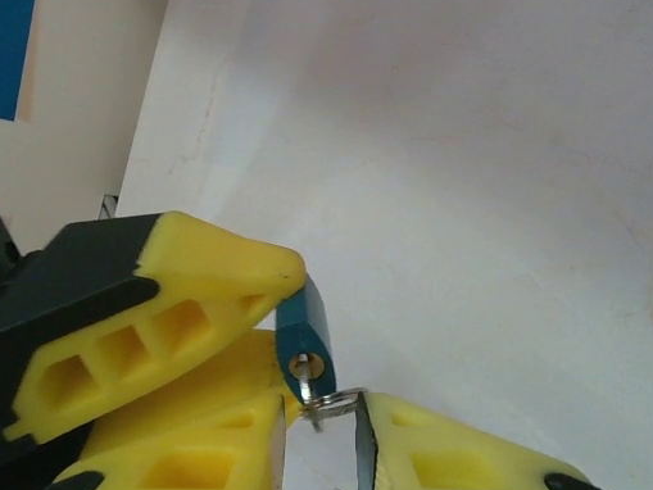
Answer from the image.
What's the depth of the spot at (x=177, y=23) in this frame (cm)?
Along the camera's viewing axis, the spot at (x=177, y=23) is 54.4 cm out.

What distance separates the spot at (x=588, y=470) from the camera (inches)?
The estimated depth of the spot at (x=588, y=470) from the camera is 6.9 in.

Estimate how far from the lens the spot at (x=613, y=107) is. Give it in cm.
Along the camera's viewing axis, the spot at (x=613, y=107) is 18.1 cm out.

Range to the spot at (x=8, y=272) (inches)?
The spot at (x=8, y=272) has a depth from the camera of 5.3 in.

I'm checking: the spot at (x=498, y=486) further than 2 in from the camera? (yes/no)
Yes.

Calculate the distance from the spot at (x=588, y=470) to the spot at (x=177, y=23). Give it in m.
The distance of the spot at (x=588, y=470) from the spot at (x=177, y=23) is about 0.551 m.

